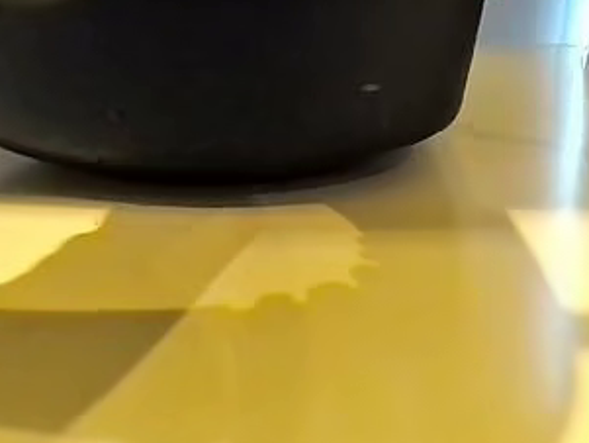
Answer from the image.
Estimate depth: the spot at pixel [181, 424]. Answer in inches. Digits only.
=> 2.9
Estimate depth: the spot at pixel [537, 214]. Answer in inches. Digits only.
=> 4.9
Estimate depth: the spot at pixel [460, 171]. Answer in inches. Digits only.
=> 5.8
Estimate depth: the spot at pixel [36, 424]. Answer in inches. Digits only.
=> 2.9
Estimate depth: the spot at pixel [229, 124]. Answer in inches. Digits only.
=> 4.6
Estimate depth: the spot at pixel [276, 355]. Answer in inches. Digits only.
=> 3.3
Can you tell how far the spot at pixel [261, 324] is from the camera, in inches? Digits only.
=> 3.6
Between the spot at pixel [537, 214] and the spot at pixel [36, 424], how far is it, in inches? Digits only.
=> 3.8
